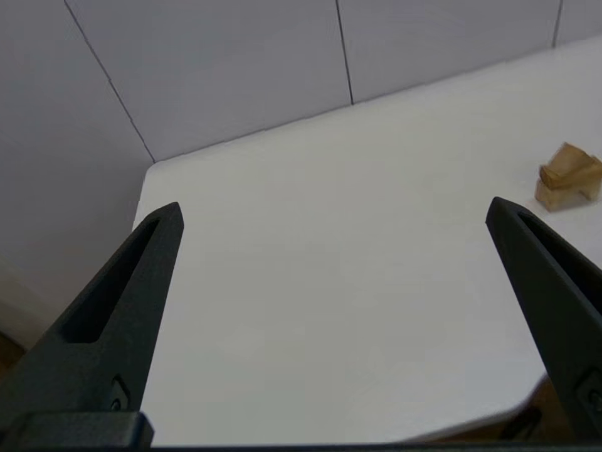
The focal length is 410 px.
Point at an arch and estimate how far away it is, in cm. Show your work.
Pixel: (561, 194)
Endpoints: (553, 211), (585, 152)
Apparent size = sqrt((585 - 553)^2 + (211 - 152)^2) = 67 px
True size ≈ 7.3 cm
Depth = focal length * true size / apparent size = 410 * 7.3 / 67 = 44.7 cm
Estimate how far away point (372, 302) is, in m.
0.439
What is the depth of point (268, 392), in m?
0.389
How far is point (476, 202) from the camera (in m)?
0.515
